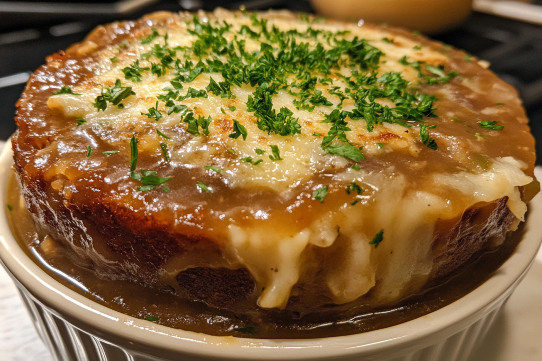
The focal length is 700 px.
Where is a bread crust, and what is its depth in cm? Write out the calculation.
Pixel: (156, 232)
Edges: (16, 168), (505, 236)
Span in pixels = √((505 - 16)² + (236 - 168)²) = 494 px
Actual span ≈ 9.8 cm
Depth = focal length · actual span / span in pixels = 700 · 9.8 / 494 = 13.9 cm
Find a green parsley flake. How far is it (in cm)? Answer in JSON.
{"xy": [112, 95], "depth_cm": 15.3}
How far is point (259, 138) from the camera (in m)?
0.141
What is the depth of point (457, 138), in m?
0.149
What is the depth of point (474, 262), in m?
0.151
